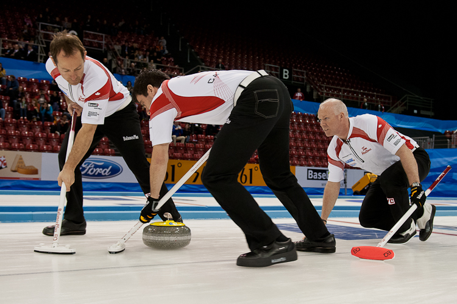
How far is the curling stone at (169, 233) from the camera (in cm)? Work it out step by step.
Endpoints: (142, 232), (190, 232)
Real size ≈ 30.5 cm
Size in pixels = 190 - 142 = 48 px
Focal length ≈ 380 px
Distance = focal length * real size / size in pixels = 380 * 30.5 / 48 = 241.5 cm
